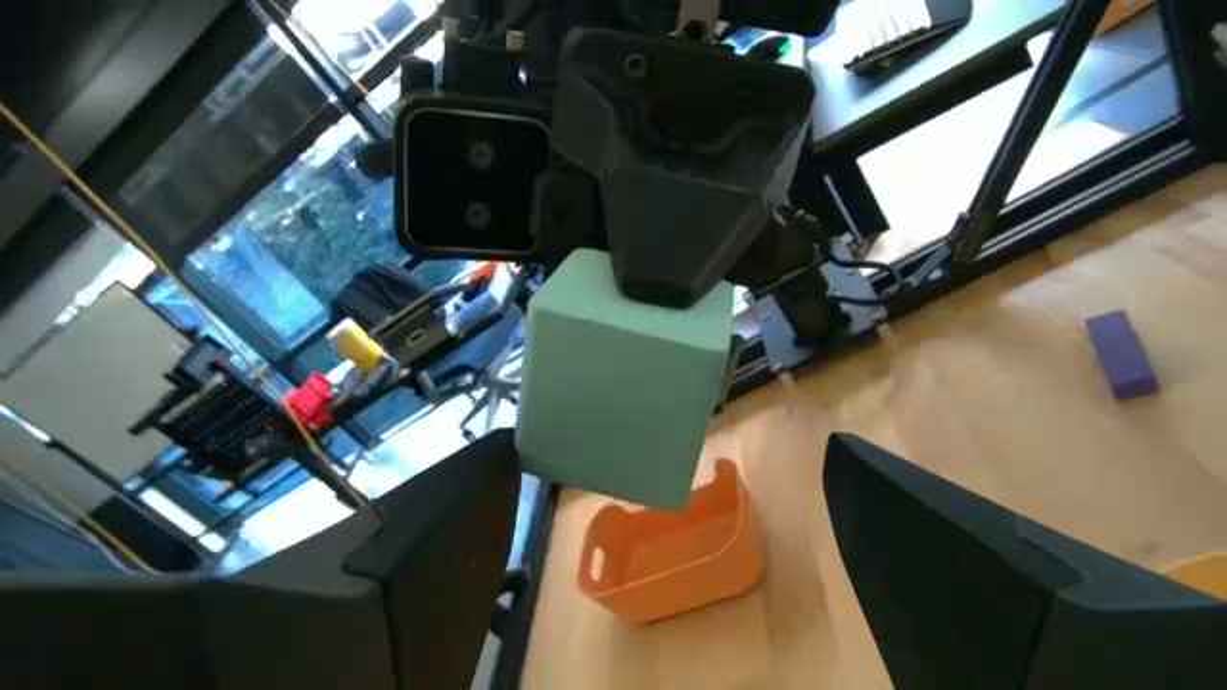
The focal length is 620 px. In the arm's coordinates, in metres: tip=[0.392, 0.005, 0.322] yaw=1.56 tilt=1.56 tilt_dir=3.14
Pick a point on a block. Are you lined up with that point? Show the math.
Block: pixel (625, 384)
Spot straight below the gripper: (676, 459)
Error right in the picture ≈ 0.003 m
Error up in the picture ≈ -0.010 m, ignoring height (the point only appears above the landing spot because of the viewpoint)
Picture right, in the arm's axes = (cos(yaw), sin(yaw)) = (cos(1.56), sin(1.56)) = (0.011, 1.000)
Picture up, in the arm's axes = (-sin(yaw), cos(yaw)) = (-1.000, 0.011)
Move = error right · picture right + error up · picture up = 0.003 · (0.011, 1.000) + (-0.010) · (-1.000, 0.011) = (0.010, 0.003) m
Goal = tip + move = (0.392, 0.005) + (0.010, 0.003) = (0.402, 0.008) m
Distance to move = √(0.010² + 0.003²) = 0.010 m
Lined up (within 0.02 m)? 0.010 < 0.02, so yes
